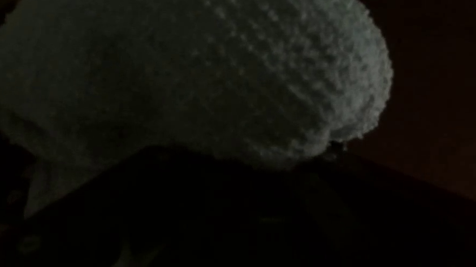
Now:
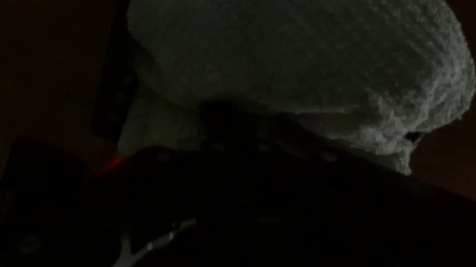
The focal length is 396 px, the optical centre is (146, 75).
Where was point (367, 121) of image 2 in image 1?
moved
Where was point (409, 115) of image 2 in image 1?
moved
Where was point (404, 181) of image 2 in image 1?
on the gripper
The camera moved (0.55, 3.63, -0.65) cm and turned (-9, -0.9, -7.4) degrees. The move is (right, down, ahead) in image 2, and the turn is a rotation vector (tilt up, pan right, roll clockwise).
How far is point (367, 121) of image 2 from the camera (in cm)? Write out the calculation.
Same point in image 1: it moved, so can't triangulate
Estimated depth ≈ 13.1 cm
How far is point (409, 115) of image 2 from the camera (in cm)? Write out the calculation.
Same point in image 1: it moved, so can't triangulate
Estimated depth ≈ 12.8 cm
